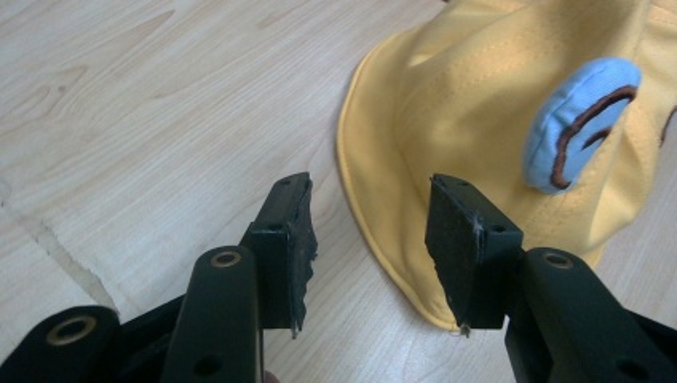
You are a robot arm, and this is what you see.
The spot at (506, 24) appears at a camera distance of 5.7 in.
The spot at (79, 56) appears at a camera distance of 9.1 in.
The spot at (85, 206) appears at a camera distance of 7.8 in.
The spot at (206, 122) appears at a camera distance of 8.8 in.
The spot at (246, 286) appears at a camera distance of 2.5 in.
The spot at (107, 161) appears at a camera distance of 8.2 in.
